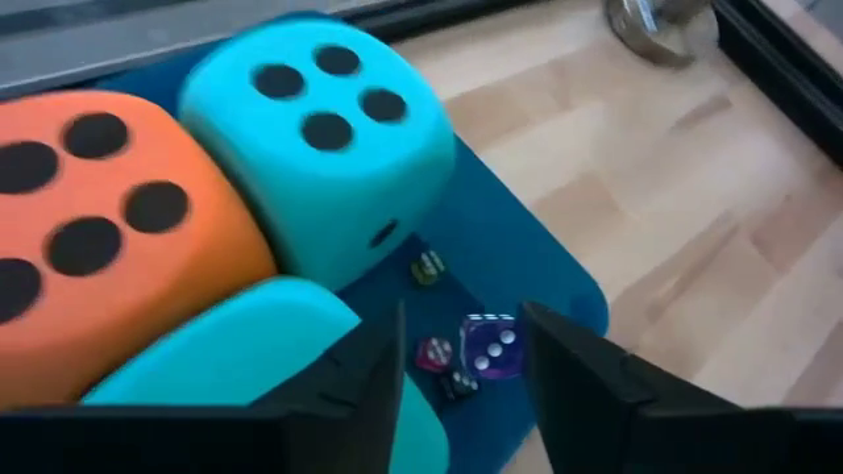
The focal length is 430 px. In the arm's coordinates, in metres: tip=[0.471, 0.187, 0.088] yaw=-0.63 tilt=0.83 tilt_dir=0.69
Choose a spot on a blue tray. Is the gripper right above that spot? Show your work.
Blue tray: pixel (510, 263)
Where the gripper would land: (391, 373)
Offset right in the image ≈ 0.045 m
Offset up in the image ≈ 0.042 m
Image right, in the arm's axes = (cos(yaw), sin(yaw)) = (cos(-0.63), sin(-0.63)) = (0.808, -0.589)
Image up, in the arm's axes = (-sin(yaw), cos(yaw)) = (0.589, 0.808)
Move = offset right * image right + offset up * image up = 0.045 * (0.808, -0.589) + 0.042 * (0.589, 0.808) = (0.061, 0.007) m
New position = tip + move = (0.471, 0.187) + (0.061, 0.007) = (0.532, 0.194) m
Distance to move = sqrt(0.061^2 + 0.007^2) = 0.061 m
Lined up (within 0.02 m)? 0.061 >= 0.02, so no
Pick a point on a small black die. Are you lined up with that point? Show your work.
Small black die: pixel (461, 386)
Where the gripper would land: (391, 373)
Offset right in the image ≈ 0.031 m
Offset up in the image ≈ -0.006 m
Image right, in the arm's axes = (cos(yaw), sin(yaw)) = (cos(-0.63), sin(-0.63)) = (0.808, -0.589)
Image up, in the arm's axes = (-sin(yaw), cos(yaw)) = (0.589, 0.808)
Move = offset right * image right + offset up * image up = 0.031 * (0.808, -0.589) + (-0.006) * (0.589, 0.808) = (0.022, -0.023) m
New position = tip + move = (0.471, 0.187) + (0.022, -0.023) = (0.493, 0.164) m
Distance to move = sqrt(0.022^2 + (-0.023)^2) = 0.032 m
Lined up (within 0.02 m)? 0.032 >= 0.02, so no
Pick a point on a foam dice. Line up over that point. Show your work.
Foam dice: pixel (311, 111)
Where the gripper would land: (391, 373)
Offset right in the image ≈ -0.045 m
Offset up in the image ≈ 0.069 m
Image right, in the arm's axes = (cos(yaw), sin(yaw)) = (cos(-0.63), sin(-0.63)) = (0.808, -0.589)
Image up, in the arm's axes = (-sin(yaw), cos(yaw)) = (0.589, 0.808)
Move = offset right * image right + offset up * image up = -0.045 * (0.808, -0.589) + 0.069 * (0.589, 0.808) = (0.004, 0.082) m
New position = tip + move = (0.471, 0.187) + (0.004, 0.082) = (0.475, 0.269) m
Distance to move = sqrt(0.004^2 + 0.082^2) = 0.082 m
Lined up before moving (within 0.02 m)? 0.082 >= 0.02, so no
